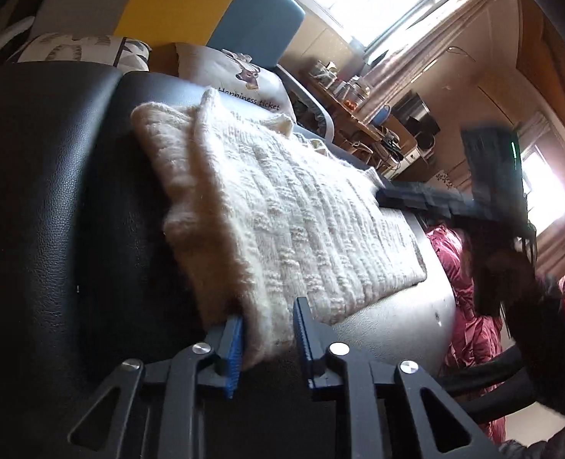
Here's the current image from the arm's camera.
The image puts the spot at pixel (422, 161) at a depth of two hundred forty-seven centimetres.
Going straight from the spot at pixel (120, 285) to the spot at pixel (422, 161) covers three hundred twelve centimetres.
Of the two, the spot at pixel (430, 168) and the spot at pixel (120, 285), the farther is the spot at pixel (430, 168).
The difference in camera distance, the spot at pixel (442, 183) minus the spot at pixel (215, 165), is two hundred twenty-nine centimetres.
